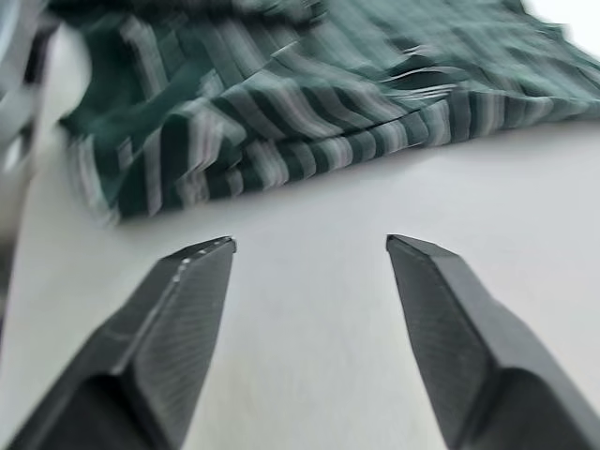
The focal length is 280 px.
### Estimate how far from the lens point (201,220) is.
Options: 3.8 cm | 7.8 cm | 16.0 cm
16.0 cm

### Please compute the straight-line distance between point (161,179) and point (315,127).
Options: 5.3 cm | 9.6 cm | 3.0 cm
9.6 cm

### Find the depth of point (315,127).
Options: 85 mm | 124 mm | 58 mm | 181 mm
181 mm

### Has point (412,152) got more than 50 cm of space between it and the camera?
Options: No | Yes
No

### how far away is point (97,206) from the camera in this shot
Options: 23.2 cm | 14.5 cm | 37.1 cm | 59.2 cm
14.5 cm

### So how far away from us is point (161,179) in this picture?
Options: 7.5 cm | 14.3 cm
14.3 cm

